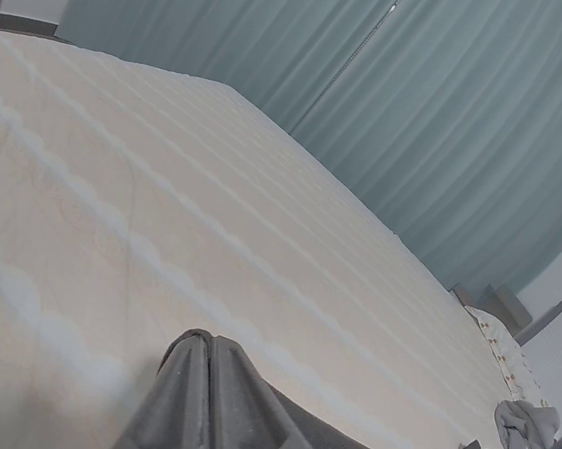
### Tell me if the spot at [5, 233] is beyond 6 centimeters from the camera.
yes

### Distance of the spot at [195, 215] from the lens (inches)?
roughly 9.1 inches

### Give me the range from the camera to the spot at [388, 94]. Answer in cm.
roughly 122.0 centimeters

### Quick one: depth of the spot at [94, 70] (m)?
roughly 0.286 meters

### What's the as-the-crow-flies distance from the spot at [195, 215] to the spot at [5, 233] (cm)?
roughly 14.9 centimeters

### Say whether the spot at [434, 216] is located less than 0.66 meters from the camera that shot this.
no

